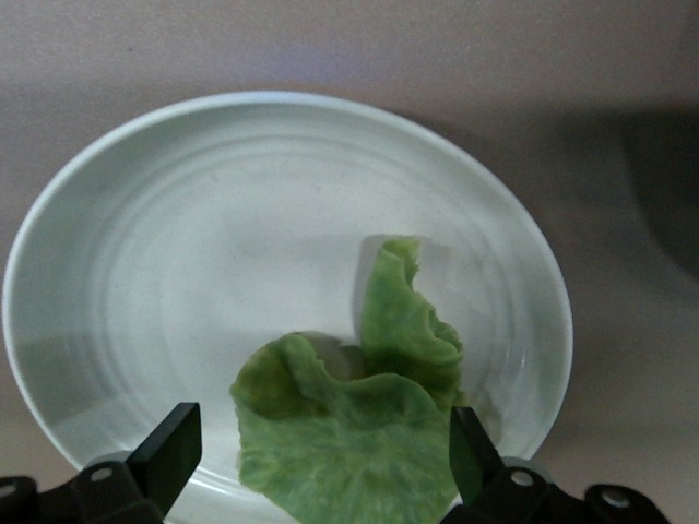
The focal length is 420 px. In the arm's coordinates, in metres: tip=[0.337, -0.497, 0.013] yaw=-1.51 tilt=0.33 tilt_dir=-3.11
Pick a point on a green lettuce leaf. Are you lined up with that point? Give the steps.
Green lettuce leaf: pixel (351, 425)
Where the gripper would land: (327, 415)
Gap right in the picture: about 0.010 m
Gap up in the picture: about -0.004 m
Picture right, in the arm's axes = (cos(yaw), sin(yaw)) = (cos(-1.51), sin(-1.51)) = (0.061, -0.998)
Picture up, in the arm's axes = (-sin(yaw), cos(yaw)) = (0.998, 0.061)
Move = gap right * picture right + gap up * picture up = 0.010 * (0.061, -0.998) + (-0.004) * (0.998, 0.061) = (-0.003, -0.010) m
Goal = tip + move = (0.337, -0.497) + (-0.003, -0.010) = (0.334, -0.507) m
Distance to move = sqrt((-0.003)^2 + (-0.010)^2) = 0.010 m
Lined up (within 0.02 m)? 0.010 < 0.02, so yes
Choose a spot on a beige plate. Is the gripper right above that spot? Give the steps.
Beige plate: pixel (197, 251)
Where the gripper would land: (327, 415)
Gap right in the picture: about -0.044 m
Gap up in the picture: about 0.068 m
Picture right, in the arm's axes = (cos(yaw), sin(yaw)) = (cos(-1.51), sin(-1.51)) = (0.061, -0.998)
Picture up, in the arm's axes = (-sin(yaw), cos(yaw)) = (0.998, 0.061)
Move = gap right * picture right + gap up * picture up = -0.044 * (0.061, -0.998) + 0.068 * (0.998, 0.061) = (0.065, 0.048) m
Goal = tip + move = (0.337, -0.497) + (0.065, 0.048) = (0.402, -0.449) m
Distance to move = sqrt(0.065^2 + 0.048^2) = 0.081 m
Lined up (within 0.02 m)? 0.081 >= 0.02, so no
